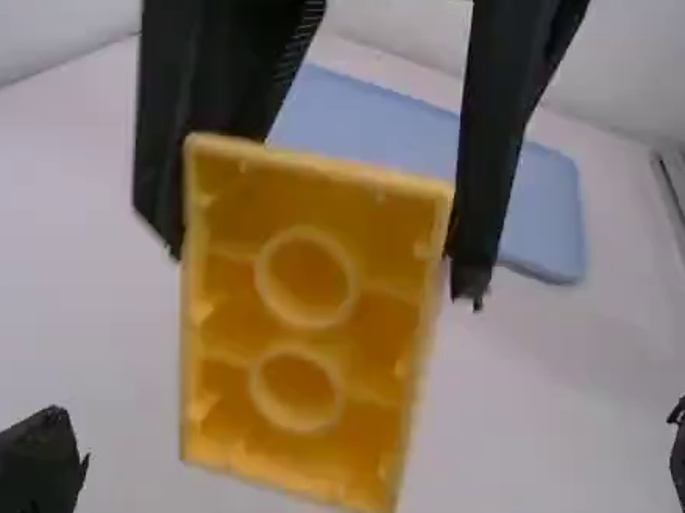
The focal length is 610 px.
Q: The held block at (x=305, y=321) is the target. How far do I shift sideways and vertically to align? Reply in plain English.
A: I'd say 0.009 m to the left and 0.025 m up.
